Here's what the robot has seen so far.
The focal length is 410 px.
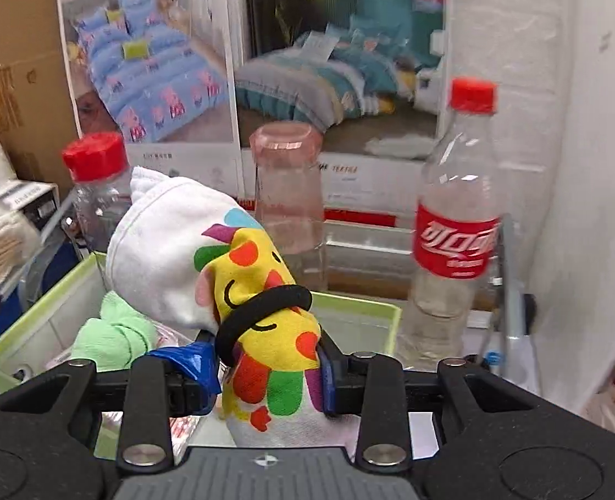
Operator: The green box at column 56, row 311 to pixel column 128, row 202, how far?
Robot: Roughly 115 millimeters.
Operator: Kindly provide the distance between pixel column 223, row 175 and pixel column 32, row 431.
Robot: It's about 384 millimeters.
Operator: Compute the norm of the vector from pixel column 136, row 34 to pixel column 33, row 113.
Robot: roughly 216 millimeters
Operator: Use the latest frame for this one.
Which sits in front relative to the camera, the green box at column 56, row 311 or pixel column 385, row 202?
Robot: It's the green box at column 56, row 311.
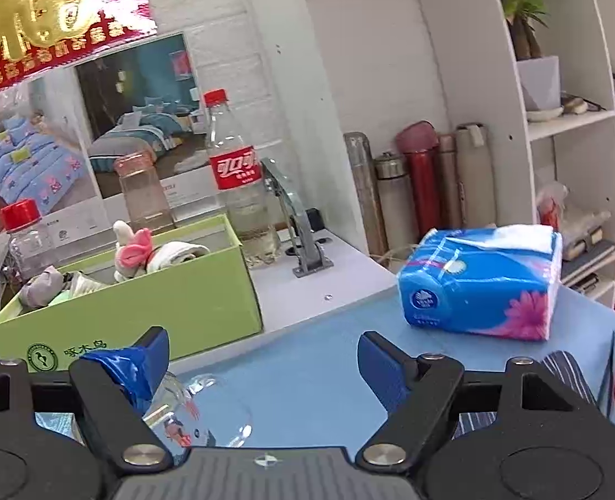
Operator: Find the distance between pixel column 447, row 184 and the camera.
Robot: That's 712 millimeters.
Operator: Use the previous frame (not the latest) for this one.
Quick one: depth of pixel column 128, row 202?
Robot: Around 337 millimeters.
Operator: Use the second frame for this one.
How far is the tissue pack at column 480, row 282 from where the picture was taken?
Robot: The depth is 300 millimeters.
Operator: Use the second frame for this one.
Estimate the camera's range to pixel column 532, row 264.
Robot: Its depth is about 289 millimeters.
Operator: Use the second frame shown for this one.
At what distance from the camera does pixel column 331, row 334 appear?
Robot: The depth is 376 millimeters.
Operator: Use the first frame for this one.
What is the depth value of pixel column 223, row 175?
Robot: Estimated at 419 millimeters.
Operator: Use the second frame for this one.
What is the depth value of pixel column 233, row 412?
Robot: Somewhere near 304 millimeters.
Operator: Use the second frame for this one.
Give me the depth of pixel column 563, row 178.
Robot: It's about 852 millimeters away.
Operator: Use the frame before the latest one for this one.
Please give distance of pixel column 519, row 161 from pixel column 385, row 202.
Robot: Roughly 145 millimeters in a straight line.
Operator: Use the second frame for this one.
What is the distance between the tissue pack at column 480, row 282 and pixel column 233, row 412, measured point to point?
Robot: roughly 217 millimeters
